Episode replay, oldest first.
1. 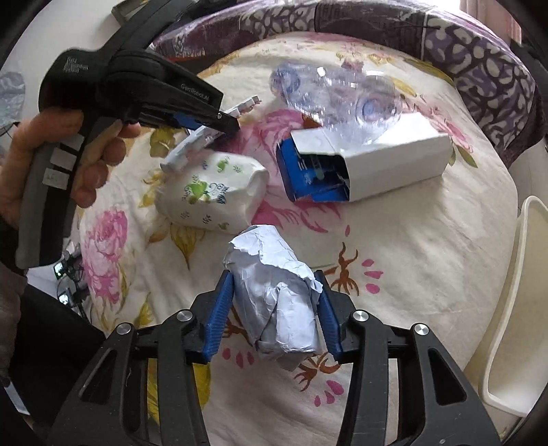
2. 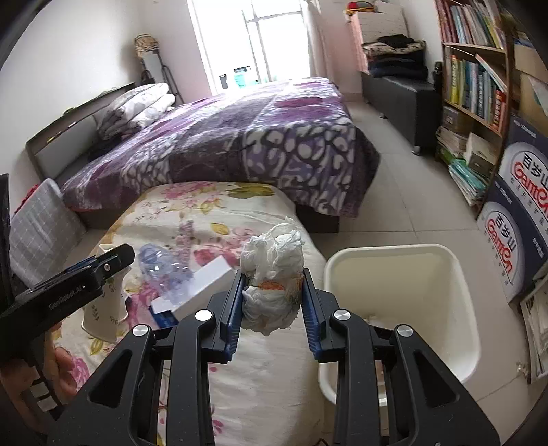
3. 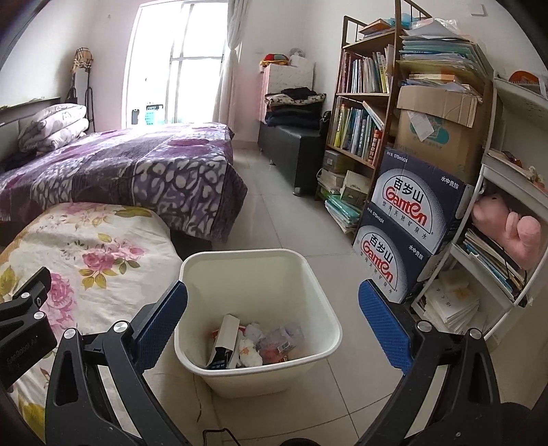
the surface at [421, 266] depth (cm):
52.3
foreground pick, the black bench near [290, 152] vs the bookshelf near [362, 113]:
bookshelf
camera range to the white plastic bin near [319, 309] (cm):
31.0
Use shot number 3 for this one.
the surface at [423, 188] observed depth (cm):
52.1
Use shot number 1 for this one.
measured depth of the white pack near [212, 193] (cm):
15.5
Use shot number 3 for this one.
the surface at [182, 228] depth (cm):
56.4
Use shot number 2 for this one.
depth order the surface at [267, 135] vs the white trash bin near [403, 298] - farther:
surface at [267, 135]
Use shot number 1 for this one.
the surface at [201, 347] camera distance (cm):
6.3
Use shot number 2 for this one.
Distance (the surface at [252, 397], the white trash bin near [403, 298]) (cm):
32.5
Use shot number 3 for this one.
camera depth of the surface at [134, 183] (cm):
50.3
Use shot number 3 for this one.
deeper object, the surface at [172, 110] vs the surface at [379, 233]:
surface at [172, 110]
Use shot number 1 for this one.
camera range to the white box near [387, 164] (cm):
13.0
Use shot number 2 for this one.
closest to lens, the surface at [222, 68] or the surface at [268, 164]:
surface at [268, 164]
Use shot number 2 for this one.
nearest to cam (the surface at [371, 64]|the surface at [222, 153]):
surface at [222, 153]
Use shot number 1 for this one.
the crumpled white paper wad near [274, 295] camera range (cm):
9.5
